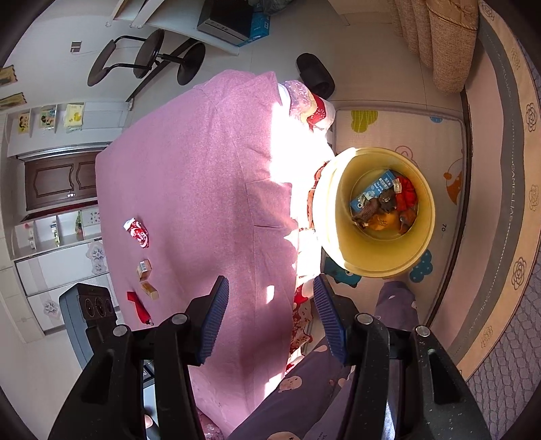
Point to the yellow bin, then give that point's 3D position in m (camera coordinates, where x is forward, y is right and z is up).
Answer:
(341, 237), at (0.534, 0.193, -0.025)

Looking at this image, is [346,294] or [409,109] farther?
[346,294]

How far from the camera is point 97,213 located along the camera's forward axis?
2.327 metres

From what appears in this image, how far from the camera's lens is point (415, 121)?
47.9 centimetres

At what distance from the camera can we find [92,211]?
7.453 ft

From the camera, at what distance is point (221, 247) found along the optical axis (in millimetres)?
332

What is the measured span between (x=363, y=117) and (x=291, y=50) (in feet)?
1.571

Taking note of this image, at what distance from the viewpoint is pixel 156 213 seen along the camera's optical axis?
1.453ft

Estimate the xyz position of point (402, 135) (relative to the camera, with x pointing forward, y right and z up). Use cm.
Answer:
(52.0, 42.9, 29.8)

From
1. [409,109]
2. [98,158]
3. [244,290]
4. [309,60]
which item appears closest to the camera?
[244,290]

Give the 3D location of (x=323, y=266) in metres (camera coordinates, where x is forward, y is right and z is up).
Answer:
(0.784, 0.212, -0.152)

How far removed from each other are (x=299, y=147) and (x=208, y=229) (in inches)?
9.45

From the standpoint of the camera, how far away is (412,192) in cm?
50.1

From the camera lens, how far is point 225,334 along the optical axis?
15.40 inches

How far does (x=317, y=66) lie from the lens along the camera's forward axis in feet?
2.002

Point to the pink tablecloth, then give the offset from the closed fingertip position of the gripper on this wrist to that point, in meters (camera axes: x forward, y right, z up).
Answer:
[202,189], offset (0.188, -0.108, 0.098)

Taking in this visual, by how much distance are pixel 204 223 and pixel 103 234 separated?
64.64 inches

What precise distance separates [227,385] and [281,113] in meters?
0.669

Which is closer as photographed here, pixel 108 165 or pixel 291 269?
pixel 291 269
